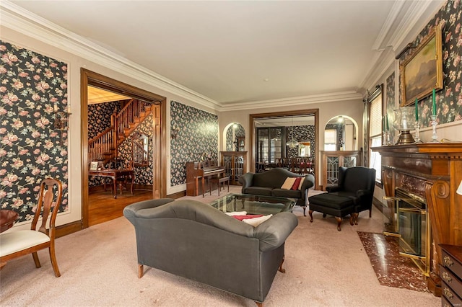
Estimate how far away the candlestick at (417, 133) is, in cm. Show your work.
Edge pixels: (415, 121), (419, 143)
Actual size ≈ 21.5 cm
Apparent size = sqrt((419 - 415)^2 + (143 - 121)^2) = 22 px
Focal length ≈ 210 px
Depth = focal length * actual size / apparent size = 210 * 21.5 / 22 = 205.2 cm
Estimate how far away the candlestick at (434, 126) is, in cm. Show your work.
Edge pixels: (433, 114), (435, 142)
Actual size ≈ 23.2 cm
Apparent size = sqrt((435 - 433)^2 + (142 - 114)^2) = 28 px
Depth = focal length * actual size / apparent size = 210 * 23.2 / 28 = 174.0 cm
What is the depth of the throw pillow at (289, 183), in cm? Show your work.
Edge pixels: (281, 188), (296, 178)
Actual size ≈ 39.2 cm
Apparent size = sqrt((296 - 281)^2 + (188 - 178)^2) = 18 px
Depth = focal length * actual size / apparent size = 210 * 39.2 / 18 = 457.3 cm
